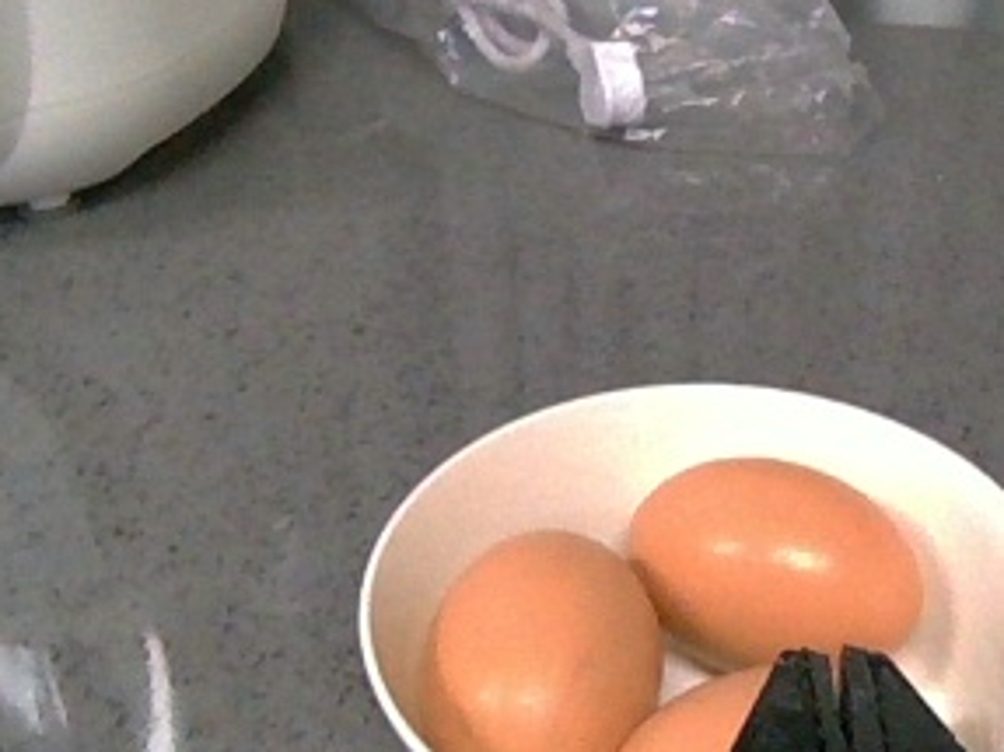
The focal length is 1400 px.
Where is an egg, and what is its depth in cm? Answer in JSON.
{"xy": [540, 662], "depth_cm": 22.6}
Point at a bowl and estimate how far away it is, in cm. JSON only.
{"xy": [571, 466], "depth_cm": 27.4}
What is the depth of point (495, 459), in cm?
26.4
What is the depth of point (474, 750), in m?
0.221
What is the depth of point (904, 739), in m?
0.087
